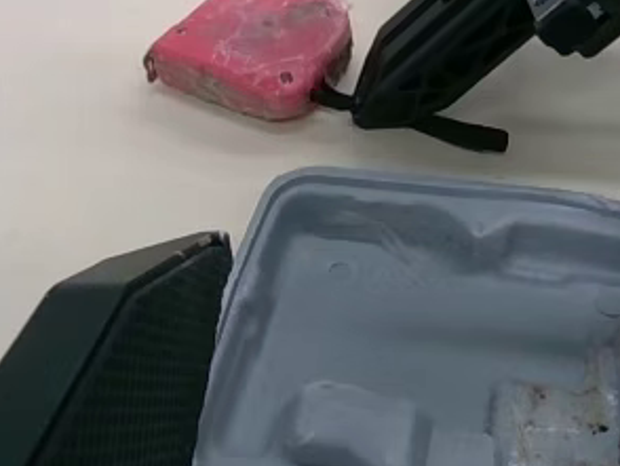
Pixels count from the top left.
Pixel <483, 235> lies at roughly twenty-three centimetres from the camera.
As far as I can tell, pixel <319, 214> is twenty-four centimetres from the camera.
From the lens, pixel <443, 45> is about twenty-five centimetres away.
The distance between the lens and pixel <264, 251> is twenty-three centimetres.
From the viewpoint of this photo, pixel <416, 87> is twenty-six centimetres away.
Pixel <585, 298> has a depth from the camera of twenty-three centimetres.
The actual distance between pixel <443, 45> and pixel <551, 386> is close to eleven centimetres.
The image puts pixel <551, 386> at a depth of twenty-one centimetres.
